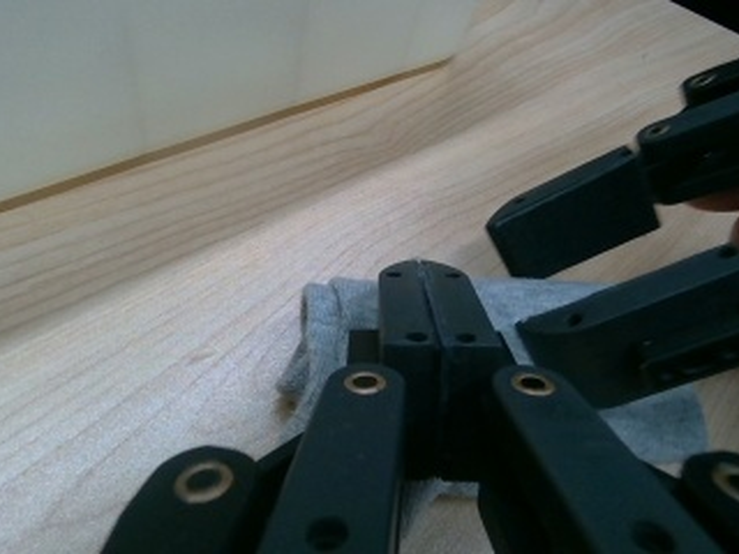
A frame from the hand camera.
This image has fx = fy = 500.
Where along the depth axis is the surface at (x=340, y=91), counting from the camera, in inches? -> About 7.8 inches.
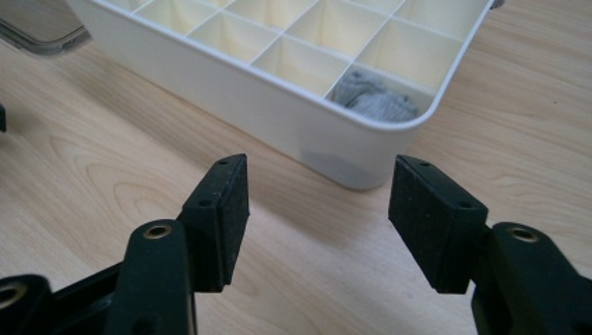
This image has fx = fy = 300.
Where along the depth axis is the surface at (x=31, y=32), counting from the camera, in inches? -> About 11.8 inches.
